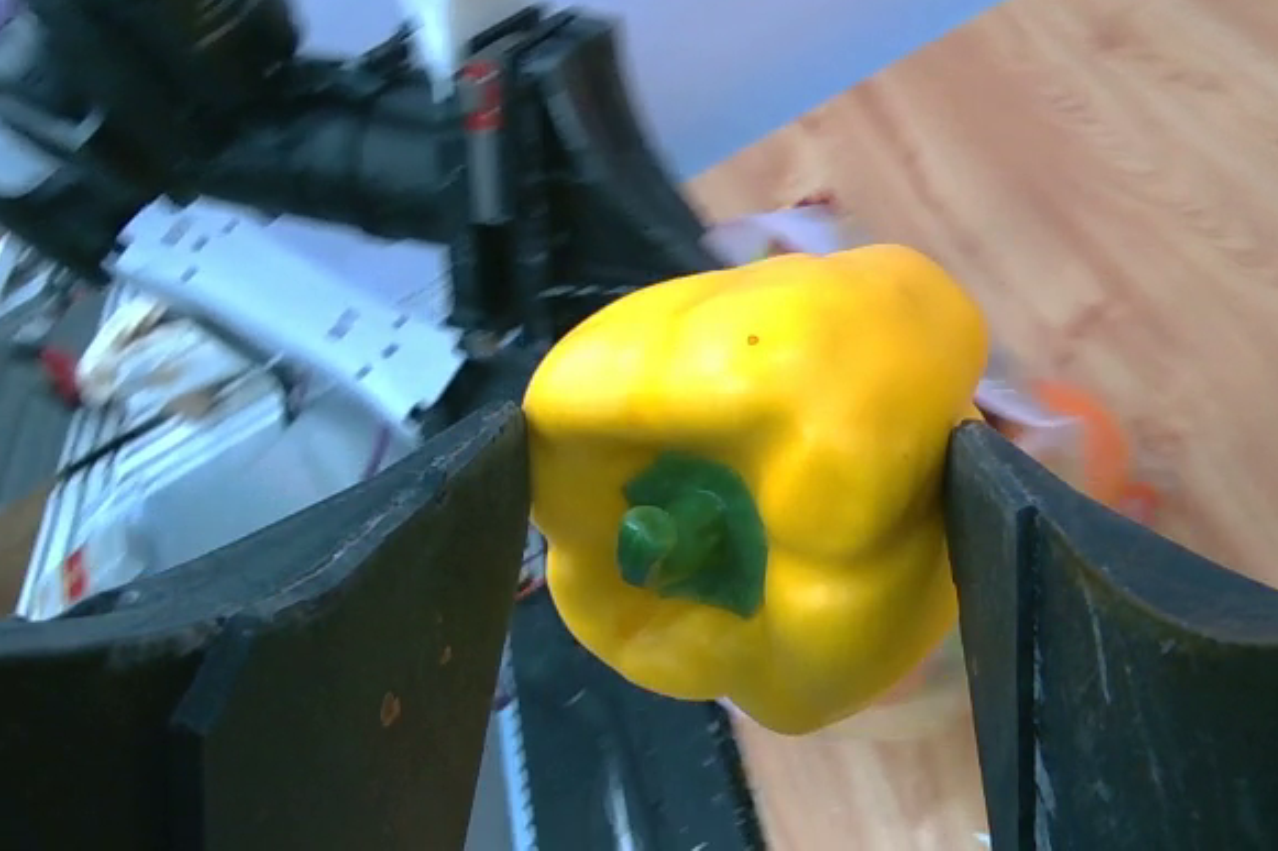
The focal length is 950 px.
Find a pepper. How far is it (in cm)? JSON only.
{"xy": [748, 401], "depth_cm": 12.6}
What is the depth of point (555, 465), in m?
0.140
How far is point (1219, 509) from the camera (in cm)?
47.3
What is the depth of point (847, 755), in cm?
47.4
